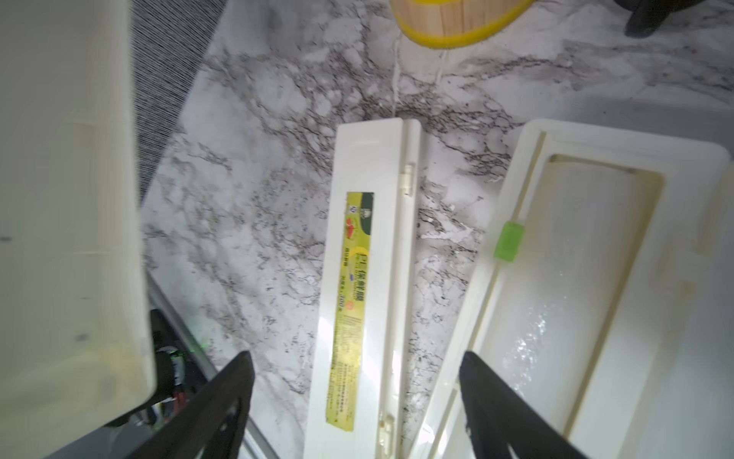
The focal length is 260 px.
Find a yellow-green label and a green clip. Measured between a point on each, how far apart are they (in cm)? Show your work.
Yellow-green label: at (358, 214), depth ≈ 25.5 cm
Green clip: at (513, 230), depth ≈ 15.7 cm
Offset across the image ≈ 9.7 cm
Depth offset = 25.5 − 15.7 = 9.8 cm
Straight-line distance = √(offset across the image² + depth offset²) = √(9.7² + 9.8²) = 13.8 cm
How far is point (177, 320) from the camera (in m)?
0.408
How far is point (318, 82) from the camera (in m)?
0.349
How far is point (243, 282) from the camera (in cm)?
35.8
